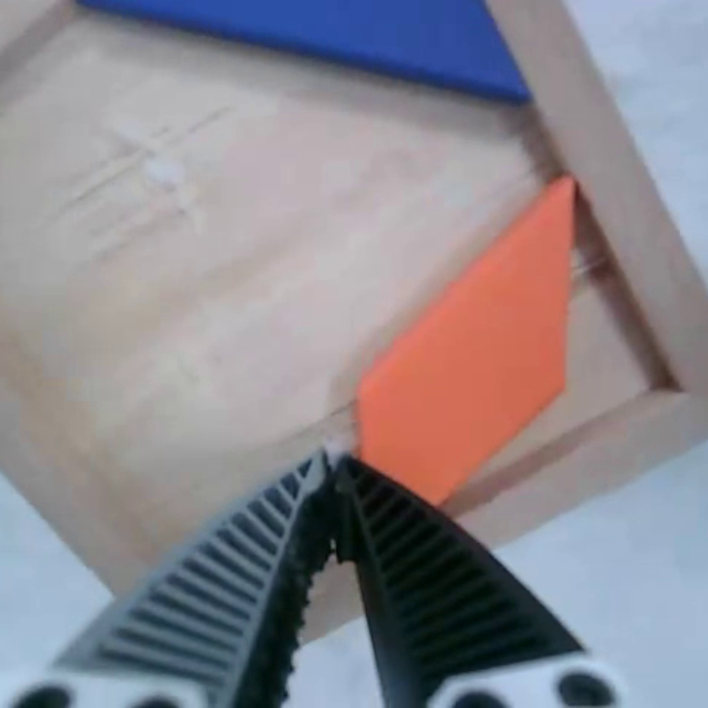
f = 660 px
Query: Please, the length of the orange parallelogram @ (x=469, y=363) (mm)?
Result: Around 48 mm.
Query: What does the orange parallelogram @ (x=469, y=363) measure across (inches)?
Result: Around 1.1 in.
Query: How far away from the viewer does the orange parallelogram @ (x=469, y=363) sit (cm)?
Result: Around 11.4 cm.
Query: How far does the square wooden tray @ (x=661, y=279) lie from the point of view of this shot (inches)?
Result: Around 4.4 in.
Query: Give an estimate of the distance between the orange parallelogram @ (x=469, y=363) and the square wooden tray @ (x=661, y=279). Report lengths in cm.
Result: Around 3.4 cm.
